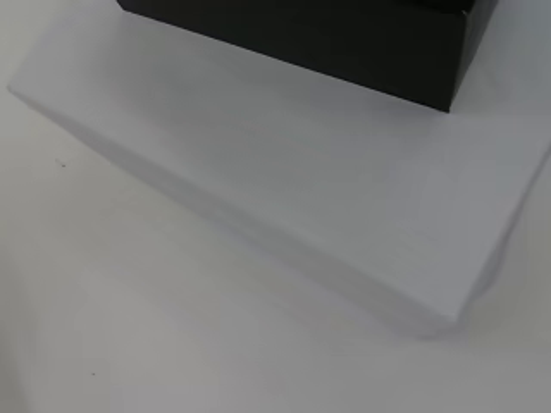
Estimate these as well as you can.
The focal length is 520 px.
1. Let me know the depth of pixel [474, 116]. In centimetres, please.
24.1 centimetres
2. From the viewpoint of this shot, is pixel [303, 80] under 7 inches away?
no
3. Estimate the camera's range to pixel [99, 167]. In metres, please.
0.404 metres
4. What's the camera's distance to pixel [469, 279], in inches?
8.8 inches
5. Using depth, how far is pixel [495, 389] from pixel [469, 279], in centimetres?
11.7 centimetres
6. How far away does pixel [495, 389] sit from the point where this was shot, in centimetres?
30.2 centimetres
